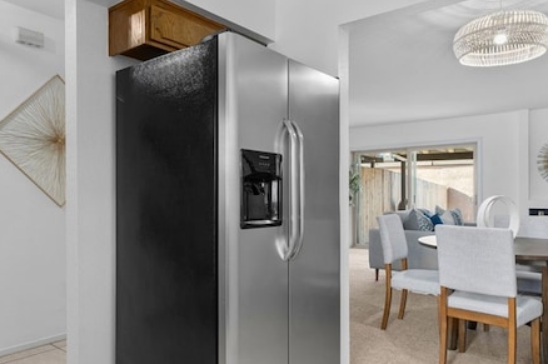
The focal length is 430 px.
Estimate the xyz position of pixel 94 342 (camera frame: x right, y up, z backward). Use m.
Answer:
(-0.93, -0.83, -2.14)

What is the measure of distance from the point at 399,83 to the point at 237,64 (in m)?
4.23

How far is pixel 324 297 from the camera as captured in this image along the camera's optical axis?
231 centimetres

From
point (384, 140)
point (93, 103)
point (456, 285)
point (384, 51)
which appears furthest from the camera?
point (384, 140)

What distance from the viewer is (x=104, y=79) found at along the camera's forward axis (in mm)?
2249

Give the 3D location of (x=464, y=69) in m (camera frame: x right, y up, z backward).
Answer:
(2.21, 1.31, -5.09)

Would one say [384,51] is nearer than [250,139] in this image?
No

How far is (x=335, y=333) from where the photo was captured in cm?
241

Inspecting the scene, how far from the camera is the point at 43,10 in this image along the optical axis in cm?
315

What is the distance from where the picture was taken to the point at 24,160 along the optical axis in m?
3.08

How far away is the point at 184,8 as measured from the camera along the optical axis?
2269mm

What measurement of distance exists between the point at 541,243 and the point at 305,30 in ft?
7.87

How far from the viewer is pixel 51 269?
3206 mm

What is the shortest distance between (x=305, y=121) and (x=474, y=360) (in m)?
2.11

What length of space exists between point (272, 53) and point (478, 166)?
683 centimetres

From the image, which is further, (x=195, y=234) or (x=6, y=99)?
(x=6, y=99)

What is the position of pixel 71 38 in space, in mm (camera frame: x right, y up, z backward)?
(-1046, 742, -2173)

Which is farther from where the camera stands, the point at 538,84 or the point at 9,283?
the point at 538,84

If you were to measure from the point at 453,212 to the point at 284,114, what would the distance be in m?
5.19

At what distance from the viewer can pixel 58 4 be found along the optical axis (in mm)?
3040

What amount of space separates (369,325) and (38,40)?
3532 mm

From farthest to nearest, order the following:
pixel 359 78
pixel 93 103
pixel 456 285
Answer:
pixel 359 78 → pixel 456 285 → pixel 93 103

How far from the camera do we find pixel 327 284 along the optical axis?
2332 millimetres
